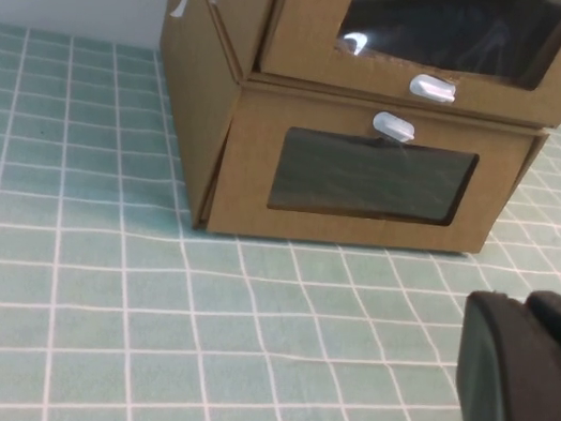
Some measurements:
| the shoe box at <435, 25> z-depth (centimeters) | 46 |
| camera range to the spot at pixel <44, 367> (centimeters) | 39 |
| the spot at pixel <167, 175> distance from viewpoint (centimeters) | 58 |
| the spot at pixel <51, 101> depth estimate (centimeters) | 61 |
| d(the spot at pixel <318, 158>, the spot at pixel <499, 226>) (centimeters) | 27 |
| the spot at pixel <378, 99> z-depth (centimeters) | 49 |
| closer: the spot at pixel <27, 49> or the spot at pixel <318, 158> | spot at pixel <318, 158> |
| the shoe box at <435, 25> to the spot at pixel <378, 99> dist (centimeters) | 7 |
